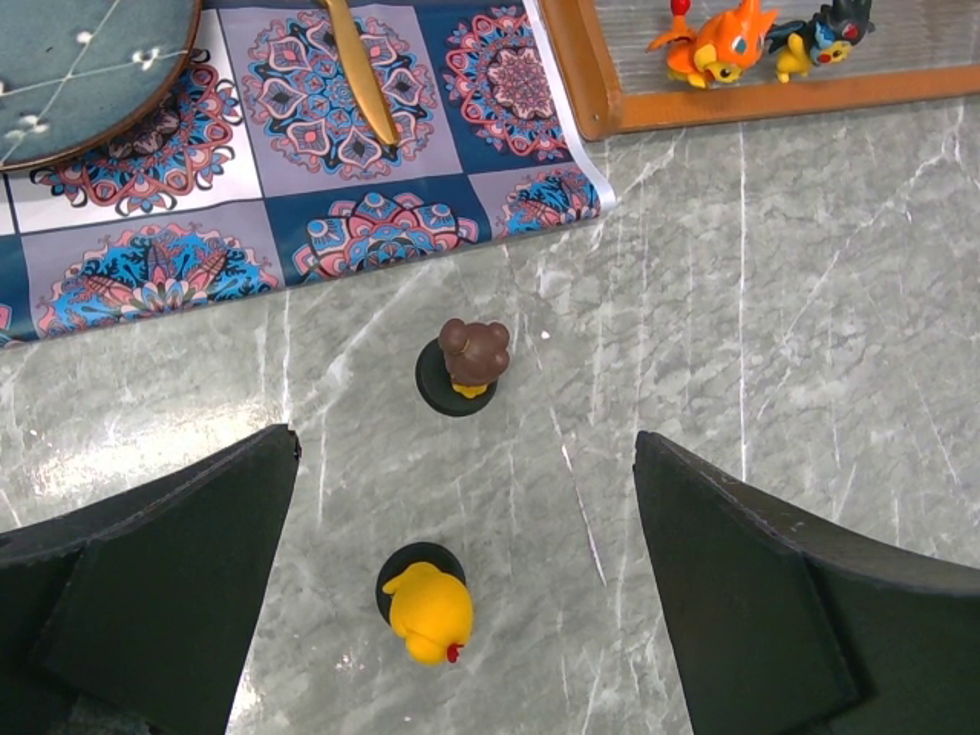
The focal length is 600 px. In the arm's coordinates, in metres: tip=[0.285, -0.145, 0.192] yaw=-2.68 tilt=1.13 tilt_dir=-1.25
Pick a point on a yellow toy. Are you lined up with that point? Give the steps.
Yellow toy: pixel (431, 605)
Where the gripper would land if lowered straight down: (379, 478)
Gap right in the picture ≈ 0.020 m
Gap up in the picture ≈ -0.057 m
Picture right, in the arm's axes = (cos(yaw), sin(yaw)) = (cos(-2.68), sin(-2.68)) = (-0.895, -0.445)
Picture up, in the arm's axes = (-sin(yaw), cos(yaw)) = (0.445, -0.895)
Move = gap right · picture right + gap up · picture up = 0.020 · (-0.895, -0.445) + (-0.057) · (0.445, -0.895) = (-0.043, 0.042) m
Goal = tip + move = (0.285, -0.145) + (-0.043, 0.042) = (0.242, -0.103) m
Distance to move = √((-0.043)² + 0.042²) = 0.060 m
Lined up (within 0.02 m)? 0.060 ≥ 0.02, so no
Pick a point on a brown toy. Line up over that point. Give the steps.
Brown toy: pixel (461, 366)
Where the gripper would land if lowered straight down: (379, 478)
Gap right in the picture ≈ 0.032 m
Gap up in the picture ≈ 0.052 m
Picture right, in the arm's axes = (cos(yaw), sin(yaw)) = (cos(-2.68), sin(-2.68)) = (-0.895, -0.445)
Picture up, in the arm's axes = (-sin(yaw), cos(yaw)) = (0.445, -0.895)
Move = gap right · picture right + gap up · picture up = 0.032 · (-0.895, -0.445) + 0.052 · (0.445, -0.895) = (-0.006, -0.061) m
Goal = tip + move = (0.285, -0.145) + (-0.006, -0.061) = (0.279, -0.206) m
Distance to move = √((-0.006)² + (-0.061)²) = 0.061 m
Lined up to begin with (within 0.02 m)? 0.061 ≥ 0.02, so no
